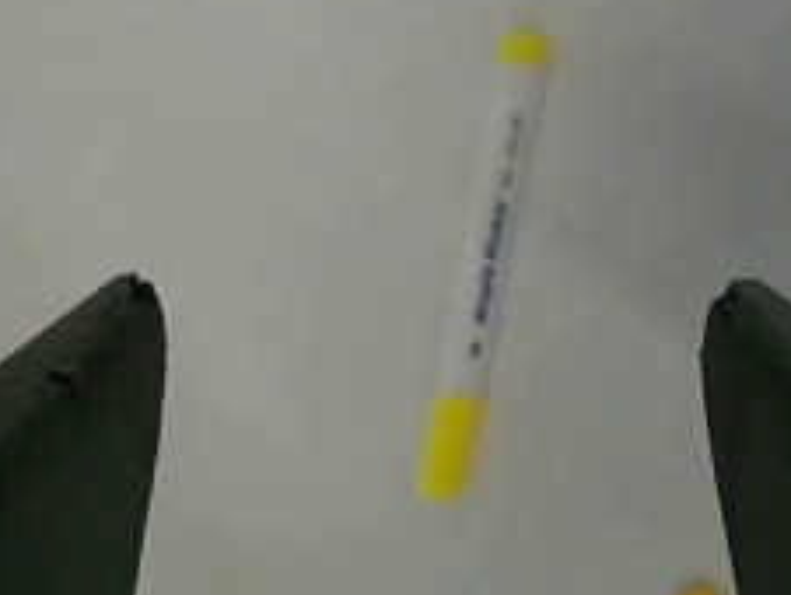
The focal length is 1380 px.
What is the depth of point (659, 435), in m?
0.320
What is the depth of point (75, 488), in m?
0.112
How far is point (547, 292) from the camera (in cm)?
33.1
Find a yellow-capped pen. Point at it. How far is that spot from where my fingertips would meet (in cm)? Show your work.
Where the fingertips would meet: at (433, 308), depth: about 14.9 cm
Yellow-capped pen: at (488, 246), depth: about 33.5 cm
Ahead = object depth - fingertip depth = 33.5 - 14.9 = 18.6 cm
Right of the fingertips: about 1.0 cm
Down from the fingertips: about 1.2 cm
Distance = sqrt(ahead^2 + right^2 + down^2) = sqrt(18.6^2 + 1.0^2 + 1.2^2) = 18.7 cm
